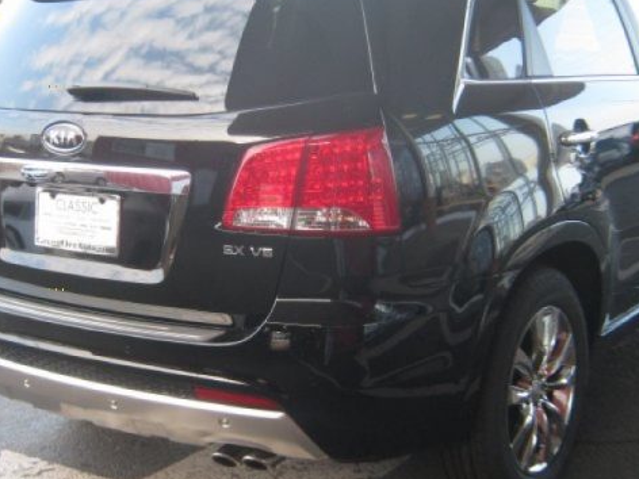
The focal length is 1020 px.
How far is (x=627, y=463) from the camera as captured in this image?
3.73m

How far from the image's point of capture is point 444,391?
2.86 m

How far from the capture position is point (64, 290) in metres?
3.01

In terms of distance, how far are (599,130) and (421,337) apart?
1.21 meters

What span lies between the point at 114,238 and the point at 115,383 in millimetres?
407

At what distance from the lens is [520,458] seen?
131 inches

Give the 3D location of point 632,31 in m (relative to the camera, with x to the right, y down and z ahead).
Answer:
(1.24, -0.82, 4.05)

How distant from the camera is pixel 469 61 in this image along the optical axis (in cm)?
303

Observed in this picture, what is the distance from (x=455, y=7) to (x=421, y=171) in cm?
60

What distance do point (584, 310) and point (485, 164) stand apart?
102cm

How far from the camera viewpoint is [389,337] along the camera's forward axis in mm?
2705

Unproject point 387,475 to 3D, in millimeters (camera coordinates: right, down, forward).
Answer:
(244, 842, 3667)

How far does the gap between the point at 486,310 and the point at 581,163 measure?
77cm

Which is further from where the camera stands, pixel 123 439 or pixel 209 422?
pixel 123 439

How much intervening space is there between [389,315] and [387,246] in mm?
184

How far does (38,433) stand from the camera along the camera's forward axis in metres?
3.97

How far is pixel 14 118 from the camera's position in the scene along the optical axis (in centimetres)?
307

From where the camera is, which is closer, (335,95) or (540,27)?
(335,95)

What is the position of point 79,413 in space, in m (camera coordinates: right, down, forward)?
(-0.70, 0.51, 2.99)

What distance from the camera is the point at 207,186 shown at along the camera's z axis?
8.94 ft

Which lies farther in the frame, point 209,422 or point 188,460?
point 188,460
